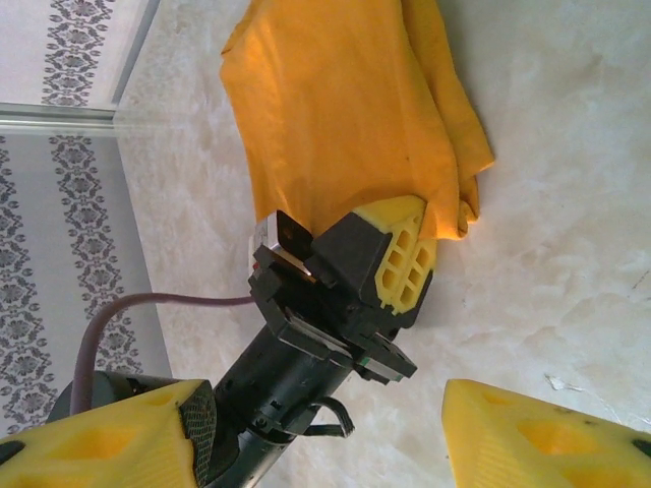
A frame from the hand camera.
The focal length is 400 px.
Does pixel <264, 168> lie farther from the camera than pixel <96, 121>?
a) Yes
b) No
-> b
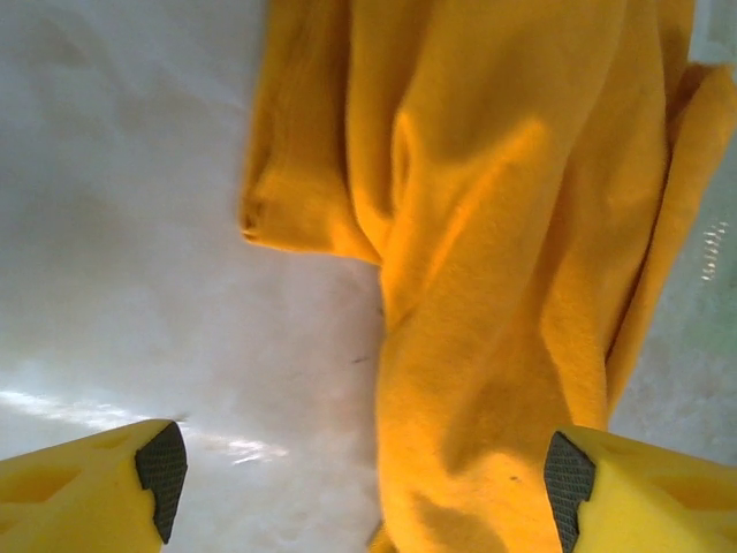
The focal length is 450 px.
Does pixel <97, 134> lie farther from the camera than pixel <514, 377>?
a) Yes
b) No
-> b
